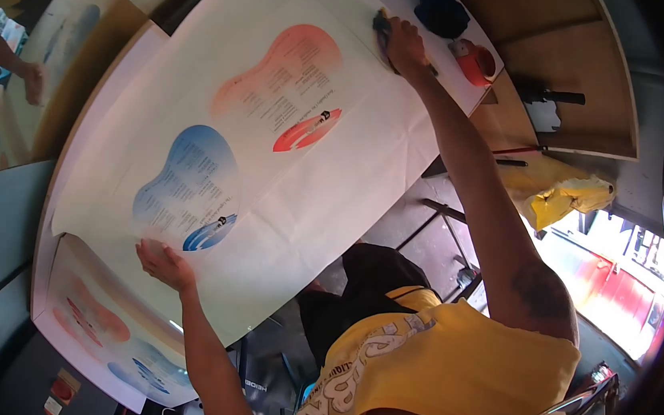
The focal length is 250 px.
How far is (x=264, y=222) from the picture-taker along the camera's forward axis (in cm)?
50.5

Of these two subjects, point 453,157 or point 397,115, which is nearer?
point 453,157

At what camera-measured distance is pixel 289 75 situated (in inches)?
17.22

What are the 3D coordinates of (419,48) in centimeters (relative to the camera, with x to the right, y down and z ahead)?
(19.7, -33.0, 42.0)

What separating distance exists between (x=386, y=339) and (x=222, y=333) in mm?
506

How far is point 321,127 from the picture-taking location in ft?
1.57

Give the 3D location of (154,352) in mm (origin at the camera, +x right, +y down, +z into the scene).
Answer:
(-512, 454, 498)

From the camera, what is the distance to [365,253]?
72.5 cm

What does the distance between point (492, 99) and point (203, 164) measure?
39.71 inches

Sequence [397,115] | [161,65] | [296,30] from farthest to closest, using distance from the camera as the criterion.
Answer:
[397,115]
[296,30]
[161,65]

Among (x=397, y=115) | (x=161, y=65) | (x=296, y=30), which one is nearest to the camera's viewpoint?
(x=161, y=65)

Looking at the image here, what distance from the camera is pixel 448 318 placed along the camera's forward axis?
0.782 feet

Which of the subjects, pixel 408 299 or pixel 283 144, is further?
pixel 408 299

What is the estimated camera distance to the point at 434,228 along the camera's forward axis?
1535mm

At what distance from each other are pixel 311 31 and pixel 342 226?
1.419 ft

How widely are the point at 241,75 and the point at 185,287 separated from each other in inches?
18.39

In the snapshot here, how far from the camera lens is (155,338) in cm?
50.7

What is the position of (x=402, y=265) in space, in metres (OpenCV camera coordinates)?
(0.186, 0.153, 0.617)

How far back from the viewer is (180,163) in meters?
0.43

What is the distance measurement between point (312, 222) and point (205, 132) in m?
0.29

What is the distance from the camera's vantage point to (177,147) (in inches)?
16.72

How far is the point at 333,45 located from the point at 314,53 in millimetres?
49
